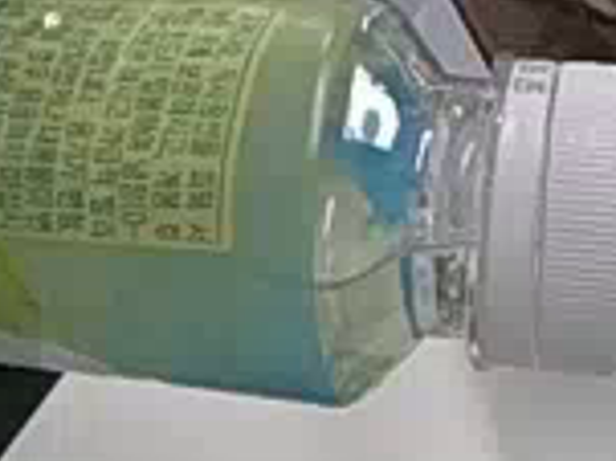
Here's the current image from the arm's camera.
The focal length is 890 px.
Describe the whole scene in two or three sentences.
A clear bottle with a ridged white cap fills most of the view, with the cap toward the right. Its body looks green and blue, and a pale green label with rows of small print is on the left. A white surface shows below it, with dark areas in the corners.
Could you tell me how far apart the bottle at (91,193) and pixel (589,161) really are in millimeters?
about 62 mm
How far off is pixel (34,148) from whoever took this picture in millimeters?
about 115 mm
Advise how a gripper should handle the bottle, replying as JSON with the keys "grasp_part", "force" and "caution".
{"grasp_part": "body", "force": "gentle but firm", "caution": "avoid squeezing hard or twisting the cap"}
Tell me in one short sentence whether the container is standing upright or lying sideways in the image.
It appears sideways in the image.
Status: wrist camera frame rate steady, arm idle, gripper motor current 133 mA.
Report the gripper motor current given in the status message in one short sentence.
The gripper motor current is 133 mA.
